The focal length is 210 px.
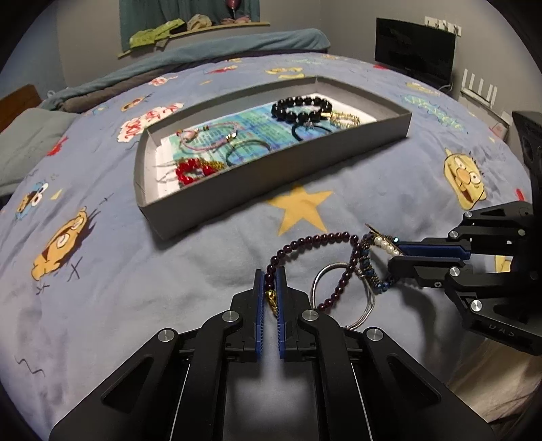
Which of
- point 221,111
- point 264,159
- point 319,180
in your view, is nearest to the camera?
point 264,159

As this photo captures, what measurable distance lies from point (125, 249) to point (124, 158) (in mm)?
174

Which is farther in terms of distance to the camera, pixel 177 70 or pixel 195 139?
pixel 177 70

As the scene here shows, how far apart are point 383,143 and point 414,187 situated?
0.200ft

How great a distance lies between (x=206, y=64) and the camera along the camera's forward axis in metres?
0.803

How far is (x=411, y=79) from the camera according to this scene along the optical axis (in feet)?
1.818

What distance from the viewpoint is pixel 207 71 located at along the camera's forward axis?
2.071ft

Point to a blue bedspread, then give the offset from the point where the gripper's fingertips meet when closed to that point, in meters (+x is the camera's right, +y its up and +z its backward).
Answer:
[135,271], offset (-0.095, 0.001, 0.009)

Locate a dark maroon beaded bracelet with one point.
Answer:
[315, 240]

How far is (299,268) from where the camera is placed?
5.19 inches

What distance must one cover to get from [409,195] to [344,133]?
81 mm

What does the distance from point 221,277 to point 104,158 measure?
298mm

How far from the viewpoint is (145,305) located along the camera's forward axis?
10.7 cm

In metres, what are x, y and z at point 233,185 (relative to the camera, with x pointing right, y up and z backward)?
(-0.025, 0.026, -0.139)

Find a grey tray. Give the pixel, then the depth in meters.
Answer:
(271,176), 0.150 meters

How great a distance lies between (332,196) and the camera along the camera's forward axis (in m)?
0.158

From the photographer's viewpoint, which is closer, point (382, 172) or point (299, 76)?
point (382, 172)

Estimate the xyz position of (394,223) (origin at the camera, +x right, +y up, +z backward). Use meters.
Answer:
(0.101, 0.001, -0.149)

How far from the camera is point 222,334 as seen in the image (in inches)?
2.67

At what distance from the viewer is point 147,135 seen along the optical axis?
22.7 centimetres
